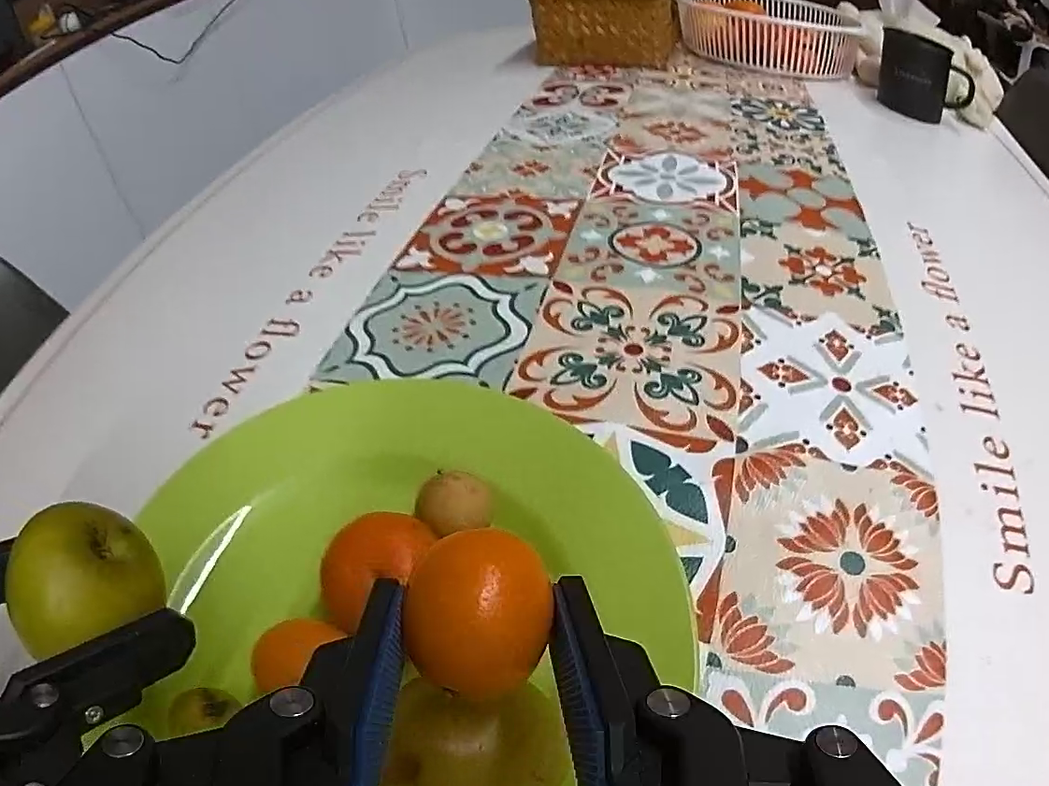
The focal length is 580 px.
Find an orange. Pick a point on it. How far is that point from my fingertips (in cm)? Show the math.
Where the fingertips would meet: pixel (482, 597), depth: about 12.9 cm
Orange: pixel (480, 614), depth: about 10.2 cm
Ahead = object depth - fingertip depth = 10.2 - 12.9 = -2.7 cm
Right of the fingertips: about -0.1 cm
Down from the fingertips: about -0.4 cm
Straight-line distance = sqrt(ahead^2 + right^2 + down^2) = sqrt((-2.7)^2 + (-0.1)^2 + (-0.4)^2) = 2.7 cm
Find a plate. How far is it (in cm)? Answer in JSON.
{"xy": [283, 469], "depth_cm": 22.2}
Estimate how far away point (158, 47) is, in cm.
78.1
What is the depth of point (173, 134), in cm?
89.4
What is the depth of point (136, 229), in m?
0.889
